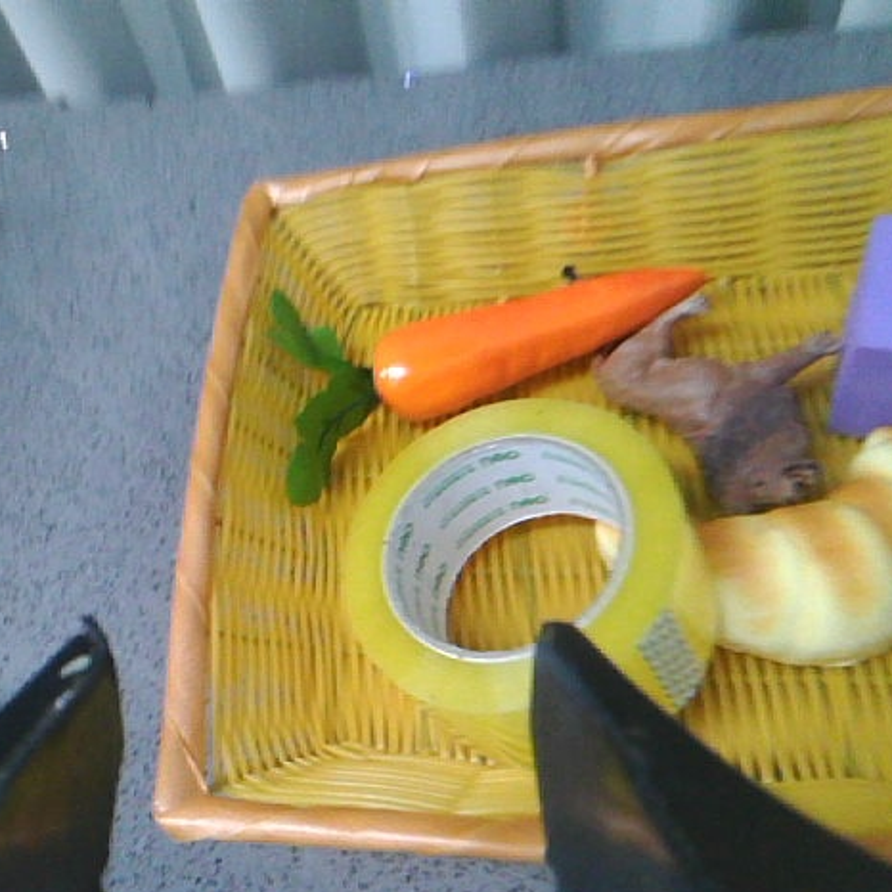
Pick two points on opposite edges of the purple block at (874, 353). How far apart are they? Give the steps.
Real size ≈ 7.2 cm
Opposite edges: (874, 223), (874, 427)
Apparent size = 427 − 223 = 204 px
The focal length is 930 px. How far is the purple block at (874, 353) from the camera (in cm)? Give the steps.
Depth = focal length × real size / apparent size = 930 × 7.2 / 204 = 32.8 cm
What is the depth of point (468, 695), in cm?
27.6
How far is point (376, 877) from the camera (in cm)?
31.4
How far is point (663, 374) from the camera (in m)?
0.360
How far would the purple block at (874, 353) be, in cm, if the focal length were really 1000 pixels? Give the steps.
Depth = focal length × real size / apparent size = 1000 × 7.2 / 204 = 35.3 cm
